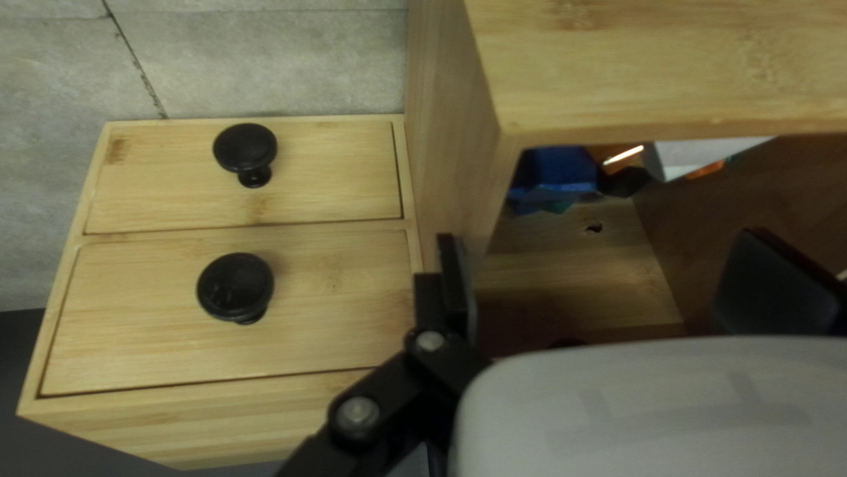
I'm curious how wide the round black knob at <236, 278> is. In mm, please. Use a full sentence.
The estimated width of the round black knob at <236, 278> is 30 mm.

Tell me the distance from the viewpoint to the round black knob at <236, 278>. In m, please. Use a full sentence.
The camera sees the round black knob at <236, 278> at a depth of 0.199 m.

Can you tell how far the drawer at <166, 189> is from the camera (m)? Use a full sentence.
The drawer at <166, 189> has a depth from the camera of 0.246 m.

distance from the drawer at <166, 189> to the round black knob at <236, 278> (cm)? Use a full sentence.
In the real scene, the drawer at <166, 189> and the round black knob at <236, 278> are separated by 8.4 cm, point to point.

